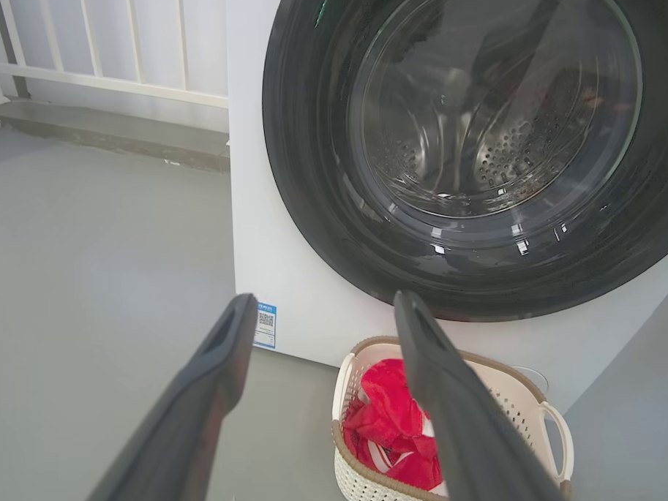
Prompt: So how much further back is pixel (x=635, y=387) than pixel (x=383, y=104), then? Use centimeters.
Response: around 31.6 cm

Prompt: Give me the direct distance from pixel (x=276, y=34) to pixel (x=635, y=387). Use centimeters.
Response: around 98.1 cm

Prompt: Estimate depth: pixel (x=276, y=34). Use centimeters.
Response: around 35.0 cm

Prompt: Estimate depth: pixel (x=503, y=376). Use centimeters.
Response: around 56.6 cm

